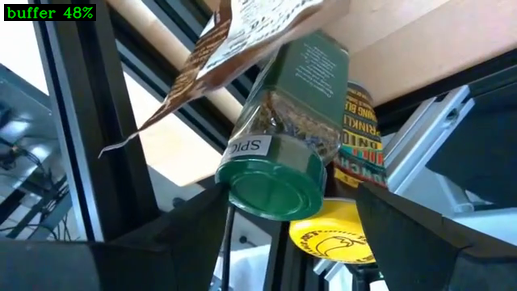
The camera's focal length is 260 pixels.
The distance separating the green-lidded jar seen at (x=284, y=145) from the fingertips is 23 millimetres.
